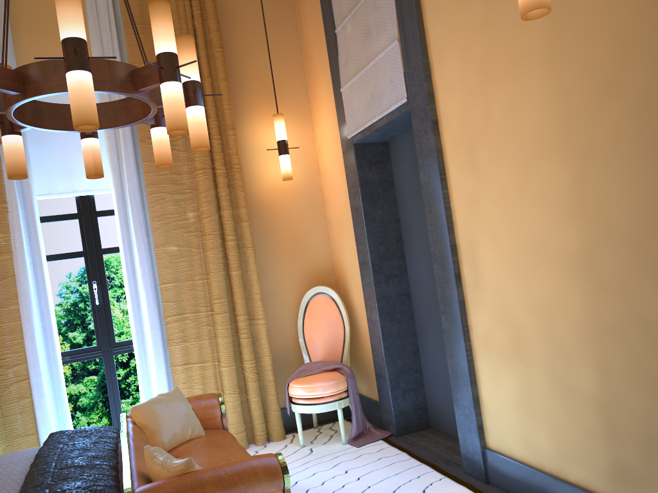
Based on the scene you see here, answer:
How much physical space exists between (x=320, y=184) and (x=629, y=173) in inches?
121

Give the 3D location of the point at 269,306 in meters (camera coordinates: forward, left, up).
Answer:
(4.69, 0.49, -0.40)

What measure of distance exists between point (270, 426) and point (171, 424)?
1.28 m

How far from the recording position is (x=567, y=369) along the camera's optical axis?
2.50 meters

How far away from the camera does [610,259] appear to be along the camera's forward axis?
2195 mm

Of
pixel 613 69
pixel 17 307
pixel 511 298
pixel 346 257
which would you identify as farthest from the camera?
pixel 346 257

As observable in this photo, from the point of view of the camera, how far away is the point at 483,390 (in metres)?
3.11

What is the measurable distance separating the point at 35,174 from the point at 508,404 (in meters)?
3.72

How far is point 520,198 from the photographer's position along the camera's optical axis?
8.61 ft

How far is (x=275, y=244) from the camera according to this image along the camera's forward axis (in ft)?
15.5

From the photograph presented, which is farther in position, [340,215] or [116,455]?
[340,215]

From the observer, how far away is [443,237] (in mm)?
3194

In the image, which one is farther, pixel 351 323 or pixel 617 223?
pixel 351 323

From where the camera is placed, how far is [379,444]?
4006mm

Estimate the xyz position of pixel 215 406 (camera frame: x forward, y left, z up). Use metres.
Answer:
(3.61, 0.72, -0.94)

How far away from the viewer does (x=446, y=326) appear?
10.8ft

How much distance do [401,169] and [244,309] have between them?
1.59 metres

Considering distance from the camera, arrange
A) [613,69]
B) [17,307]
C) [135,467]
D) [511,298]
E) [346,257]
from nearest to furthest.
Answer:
[613,69] < [135,467] < [511,298] < [17,307] < [346,257]

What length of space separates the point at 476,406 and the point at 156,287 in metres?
2.50

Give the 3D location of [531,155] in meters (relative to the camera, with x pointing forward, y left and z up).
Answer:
(2.52, -0.90, 0.46)

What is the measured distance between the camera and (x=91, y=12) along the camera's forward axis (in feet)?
13.9

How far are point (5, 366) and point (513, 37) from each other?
3721mm

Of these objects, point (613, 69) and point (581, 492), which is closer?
point (613, 69)
